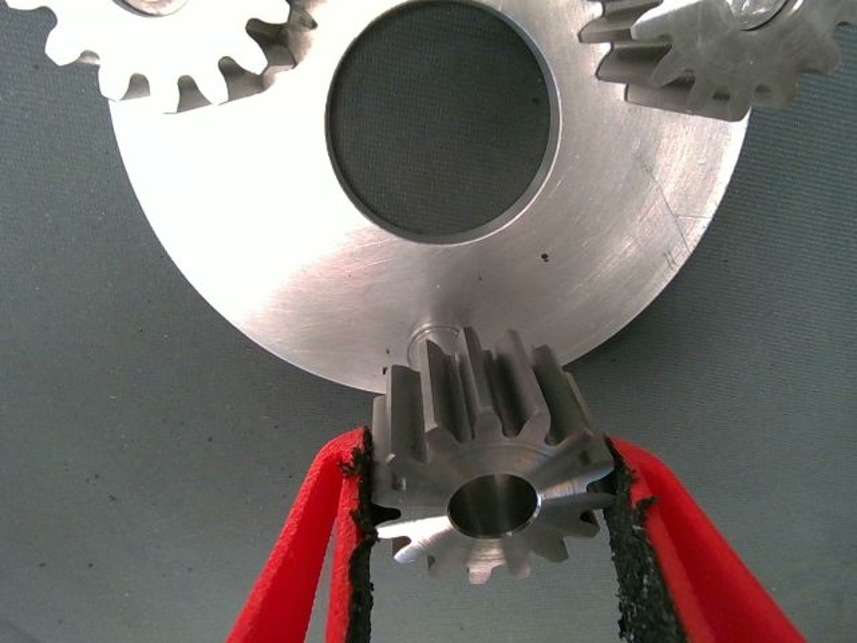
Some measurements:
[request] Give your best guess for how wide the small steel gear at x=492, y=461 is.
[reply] 1.5 inches
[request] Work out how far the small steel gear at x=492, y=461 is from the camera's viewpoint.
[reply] 3.2 inches
